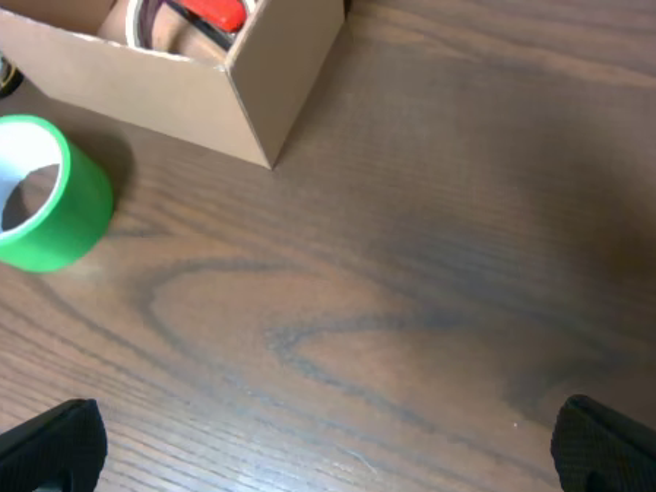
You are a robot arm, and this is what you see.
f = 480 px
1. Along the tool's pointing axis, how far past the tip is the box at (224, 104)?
195 mm ahead.
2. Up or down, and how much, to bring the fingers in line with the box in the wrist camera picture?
Move 42 mm up.
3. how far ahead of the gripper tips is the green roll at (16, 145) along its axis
238 mm ahead.
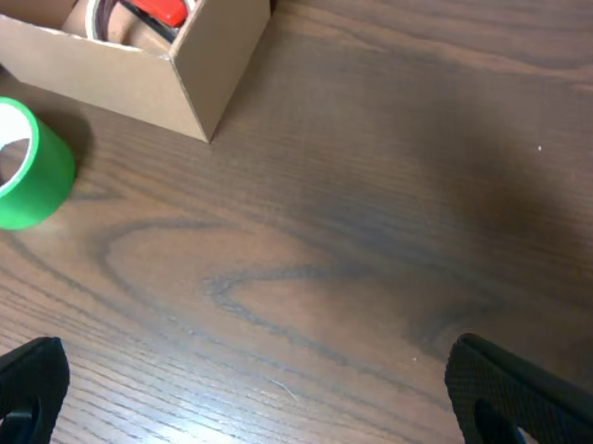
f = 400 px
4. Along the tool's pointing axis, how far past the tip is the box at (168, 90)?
199 mm ahead.
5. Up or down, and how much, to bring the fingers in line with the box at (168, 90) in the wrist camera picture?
Move 40 mm up.
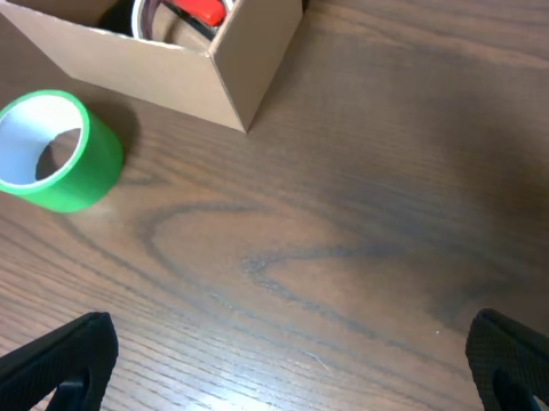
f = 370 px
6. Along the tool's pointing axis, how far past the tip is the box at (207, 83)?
199 mm ahead.
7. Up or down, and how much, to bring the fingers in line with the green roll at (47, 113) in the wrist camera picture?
Move 12 mm up.
